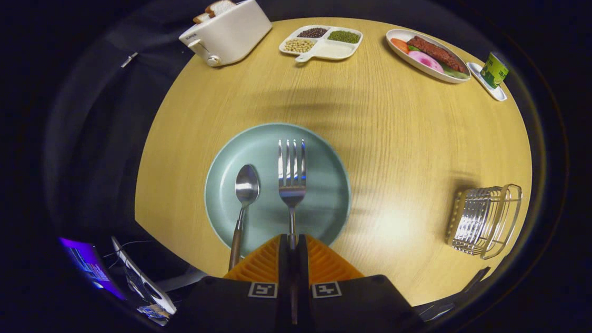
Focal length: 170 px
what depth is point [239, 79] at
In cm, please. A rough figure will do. about 31 cm
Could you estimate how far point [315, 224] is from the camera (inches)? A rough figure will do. about 8 in
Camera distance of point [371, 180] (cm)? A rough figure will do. about 21 cm
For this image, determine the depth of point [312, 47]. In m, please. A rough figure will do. about 0.27 m
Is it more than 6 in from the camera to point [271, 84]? yes
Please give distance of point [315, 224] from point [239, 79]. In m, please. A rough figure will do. about 0.35 m
